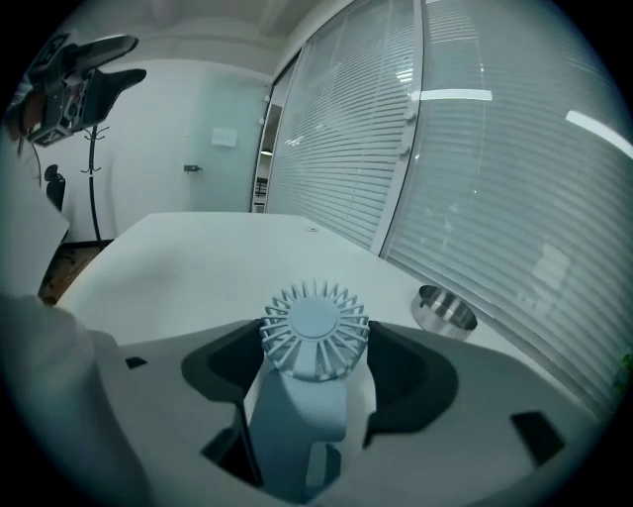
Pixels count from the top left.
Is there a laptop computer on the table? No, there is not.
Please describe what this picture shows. A gripper holds a light grey-blue object with a round, finned head above a white table, with a round metal container nearby and blinds behind glass panels in the background.
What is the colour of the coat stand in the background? The coat stand is black.
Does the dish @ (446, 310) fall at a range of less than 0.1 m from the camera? Nope
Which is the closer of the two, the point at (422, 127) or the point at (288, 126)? The point at (422, 127)
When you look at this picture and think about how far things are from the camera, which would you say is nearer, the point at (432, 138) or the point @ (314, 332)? The point @ (314, 332)
